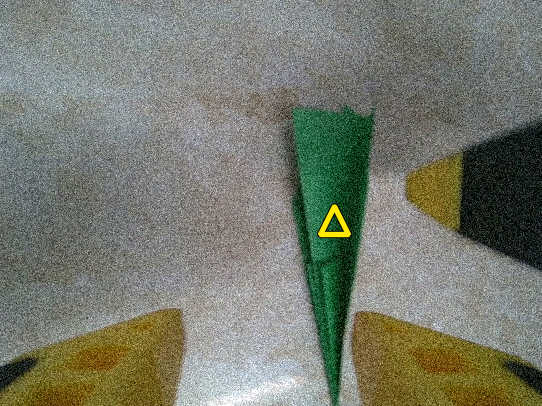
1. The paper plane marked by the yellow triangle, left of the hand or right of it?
Right.
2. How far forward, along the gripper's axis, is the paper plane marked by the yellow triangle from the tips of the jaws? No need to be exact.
131 millimeters.
